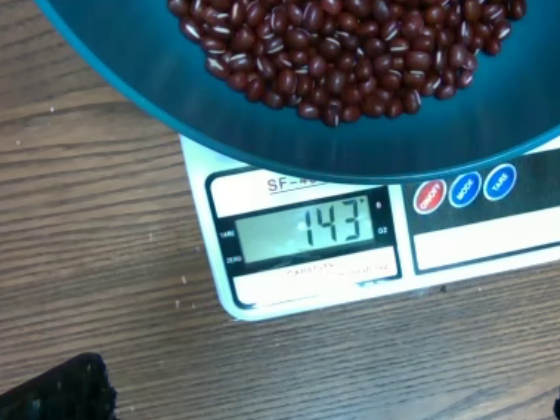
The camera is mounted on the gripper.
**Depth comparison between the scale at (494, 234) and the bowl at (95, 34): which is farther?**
The scale.

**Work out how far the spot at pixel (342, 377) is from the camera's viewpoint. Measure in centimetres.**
~21.2 cm.

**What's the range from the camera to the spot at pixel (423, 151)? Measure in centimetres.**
~11.8 cm.

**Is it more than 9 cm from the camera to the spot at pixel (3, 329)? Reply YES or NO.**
YES.

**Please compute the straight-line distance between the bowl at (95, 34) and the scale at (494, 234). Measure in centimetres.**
~15.5 cm.

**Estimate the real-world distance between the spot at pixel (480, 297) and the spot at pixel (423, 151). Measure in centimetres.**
~11.4 cm.

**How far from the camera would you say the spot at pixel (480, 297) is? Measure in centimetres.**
~20.4 cm.

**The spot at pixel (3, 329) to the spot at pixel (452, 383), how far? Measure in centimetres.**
~19.7 cm.

